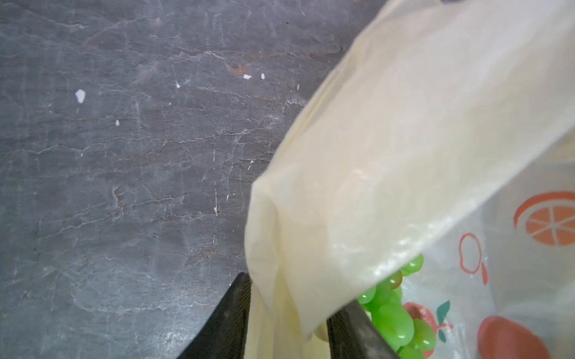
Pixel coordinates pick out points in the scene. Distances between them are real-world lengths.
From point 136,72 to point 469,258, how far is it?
0.335 meters

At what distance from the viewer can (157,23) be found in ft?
0.579

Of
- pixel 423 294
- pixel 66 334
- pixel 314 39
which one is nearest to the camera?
pixel 66 334

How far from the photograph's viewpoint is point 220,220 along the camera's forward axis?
160 mm

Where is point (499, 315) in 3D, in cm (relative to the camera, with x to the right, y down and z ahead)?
(19.5, 12.3, 18.4)

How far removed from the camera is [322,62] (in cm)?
19.6

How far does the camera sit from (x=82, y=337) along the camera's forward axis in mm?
135

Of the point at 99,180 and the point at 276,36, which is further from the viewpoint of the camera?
the point at 276,36

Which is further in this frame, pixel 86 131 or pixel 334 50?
pixel 334 50

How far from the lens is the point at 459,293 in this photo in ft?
0.596

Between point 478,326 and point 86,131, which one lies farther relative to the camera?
point 478,326

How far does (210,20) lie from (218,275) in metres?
0.207

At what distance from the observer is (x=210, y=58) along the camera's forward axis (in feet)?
0.587

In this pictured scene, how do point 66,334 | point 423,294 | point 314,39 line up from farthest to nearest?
point 314,39
point 423,294
point 66,334

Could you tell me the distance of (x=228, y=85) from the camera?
0.583ft

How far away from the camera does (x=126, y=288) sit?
0.143 metres

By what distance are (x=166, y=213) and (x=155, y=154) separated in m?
0.044

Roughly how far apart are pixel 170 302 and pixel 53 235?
0.301 ft

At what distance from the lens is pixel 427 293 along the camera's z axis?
17.6 centimetres

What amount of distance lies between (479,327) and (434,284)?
5.5cm

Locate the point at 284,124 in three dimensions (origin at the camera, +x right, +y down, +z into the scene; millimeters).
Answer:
(-3, -40, 180)

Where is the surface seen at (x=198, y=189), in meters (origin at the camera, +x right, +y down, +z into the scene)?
(-0.071, 0.013, 0.161)

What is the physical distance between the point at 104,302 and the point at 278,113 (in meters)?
0.184
